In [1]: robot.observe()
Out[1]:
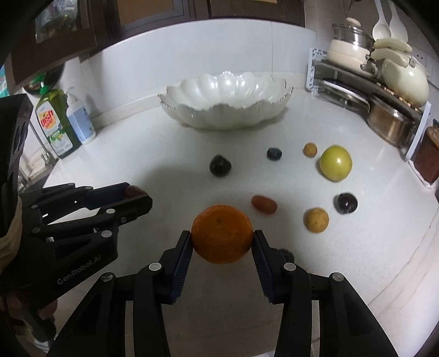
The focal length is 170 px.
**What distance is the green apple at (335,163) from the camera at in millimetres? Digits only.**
177

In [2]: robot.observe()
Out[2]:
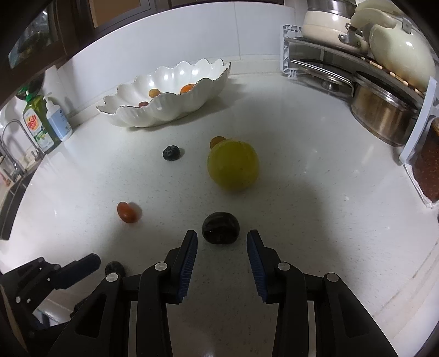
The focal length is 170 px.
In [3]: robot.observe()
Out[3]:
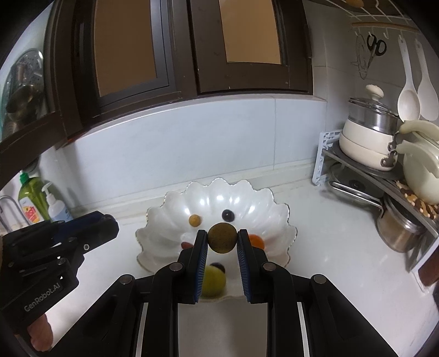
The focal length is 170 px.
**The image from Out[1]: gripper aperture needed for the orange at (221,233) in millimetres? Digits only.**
41

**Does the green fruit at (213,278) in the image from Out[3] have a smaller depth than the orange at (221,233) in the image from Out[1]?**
No.

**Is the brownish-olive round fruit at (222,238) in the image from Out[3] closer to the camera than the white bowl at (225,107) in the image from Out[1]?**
Yes.

